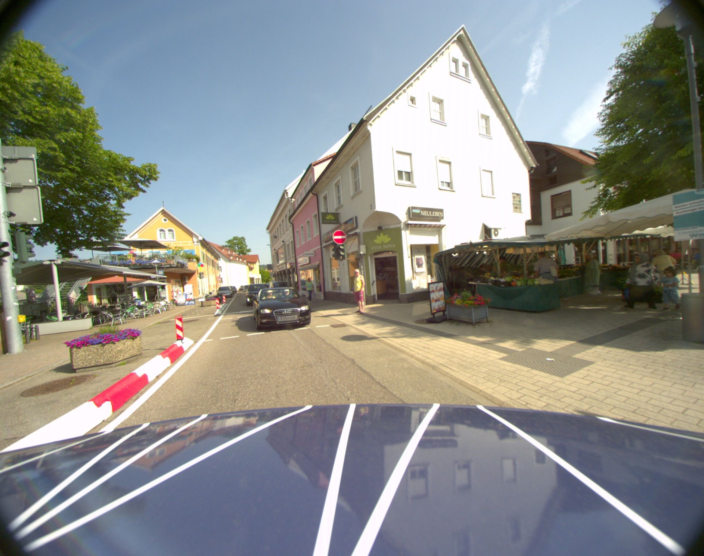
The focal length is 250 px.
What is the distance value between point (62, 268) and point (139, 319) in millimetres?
4439

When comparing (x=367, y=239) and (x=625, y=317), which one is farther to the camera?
(x=367, y=239)

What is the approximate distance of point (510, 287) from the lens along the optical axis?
755 centimetres

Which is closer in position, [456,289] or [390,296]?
[456,289]

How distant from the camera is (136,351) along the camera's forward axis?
18.2 ft

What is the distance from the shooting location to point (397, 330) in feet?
23.7

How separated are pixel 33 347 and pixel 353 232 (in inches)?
499

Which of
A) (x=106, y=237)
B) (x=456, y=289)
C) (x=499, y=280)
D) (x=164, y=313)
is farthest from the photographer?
(x=164, y=313)

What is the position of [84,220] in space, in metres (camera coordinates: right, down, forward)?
(-12.84, -2.87, 11.80)

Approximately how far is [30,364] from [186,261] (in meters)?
25.7

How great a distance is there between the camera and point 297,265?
25.1 metres

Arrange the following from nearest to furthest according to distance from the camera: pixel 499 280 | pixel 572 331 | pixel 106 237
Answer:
pixel 572 331 → pixel 499 280 → pixel 106 237

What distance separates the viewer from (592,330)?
557 centimetres

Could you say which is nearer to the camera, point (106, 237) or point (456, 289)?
point (456, 289)

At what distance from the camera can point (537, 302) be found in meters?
6.91

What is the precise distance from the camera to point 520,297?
7314 mm

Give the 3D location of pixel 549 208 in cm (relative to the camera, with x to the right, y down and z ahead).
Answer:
(1385, -510, 1747)

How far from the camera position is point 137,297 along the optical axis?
909 inches

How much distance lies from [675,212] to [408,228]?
7296mm

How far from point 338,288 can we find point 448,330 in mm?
9503

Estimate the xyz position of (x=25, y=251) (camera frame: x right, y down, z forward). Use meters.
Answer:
(-9.43, -0.83, 7.10)

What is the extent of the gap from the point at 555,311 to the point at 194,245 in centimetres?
4291

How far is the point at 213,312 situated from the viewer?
15.7m
